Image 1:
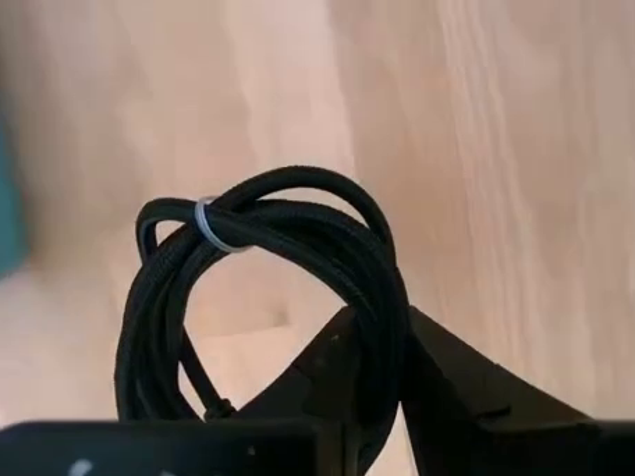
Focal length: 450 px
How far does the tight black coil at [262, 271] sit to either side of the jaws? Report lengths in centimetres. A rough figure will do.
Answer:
Left 5 cm.
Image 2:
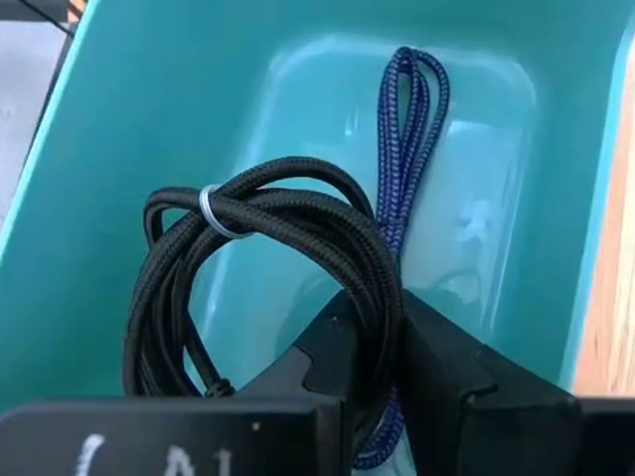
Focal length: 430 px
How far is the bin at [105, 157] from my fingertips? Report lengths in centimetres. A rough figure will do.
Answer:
9 cm.
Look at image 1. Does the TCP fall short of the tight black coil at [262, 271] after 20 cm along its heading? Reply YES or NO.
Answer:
NO.
